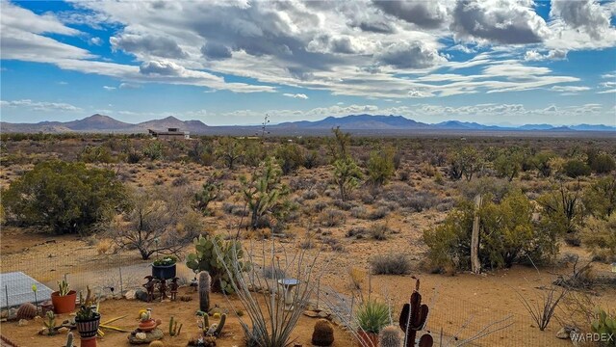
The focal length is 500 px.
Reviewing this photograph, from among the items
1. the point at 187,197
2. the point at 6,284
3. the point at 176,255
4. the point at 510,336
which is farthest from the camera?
the point at 187,197

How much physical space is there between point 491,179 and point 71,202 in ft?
55.6

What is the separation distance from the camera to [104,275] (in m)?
11.9

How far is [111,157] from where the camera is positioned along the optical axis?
42875 mm

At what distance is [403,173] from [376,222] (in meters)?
14.7

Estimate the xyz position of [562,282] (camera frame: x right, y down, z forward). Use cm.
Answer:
(576, 247, 1141)

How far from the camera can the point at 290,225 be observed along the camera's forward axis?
18.7 metres

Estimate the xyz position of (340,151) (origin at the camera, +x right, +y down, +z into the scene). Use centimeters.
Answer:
(263, -177, 4122)

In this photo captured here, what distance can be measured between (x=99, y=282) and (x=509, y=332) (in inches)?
336

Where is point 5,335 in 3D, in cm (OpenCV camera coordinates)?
(-499, 267, 831)

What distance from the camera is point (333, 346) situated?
8250 millimetres

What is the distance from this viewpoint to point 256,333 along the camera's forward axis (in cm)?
781

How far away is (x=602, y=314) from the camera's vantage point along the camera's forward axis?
7656 millimetres

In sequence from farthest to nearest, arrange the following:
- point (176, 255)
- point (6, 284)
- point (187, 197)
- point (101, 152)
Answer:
point (101, 152) → point (187, 197) → point (176, 255) → point (6, 284)

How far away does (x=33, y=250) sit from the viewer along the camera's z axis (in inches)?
590

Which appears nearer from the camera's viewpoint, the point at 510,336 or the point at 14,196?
the point at 510,336

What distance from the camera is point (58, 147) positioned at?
53.9 meters

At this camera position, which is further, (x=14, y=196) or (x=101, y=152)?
(x=101, y=152)

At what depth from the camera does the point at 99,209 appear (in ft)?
56.6

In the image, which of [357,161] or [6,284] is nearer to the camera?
[6,284]

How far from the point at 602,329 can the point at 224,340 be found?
5.81 meters

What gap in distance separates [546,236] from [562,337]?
5.18 metres

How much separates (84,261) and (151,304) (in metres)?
4.28
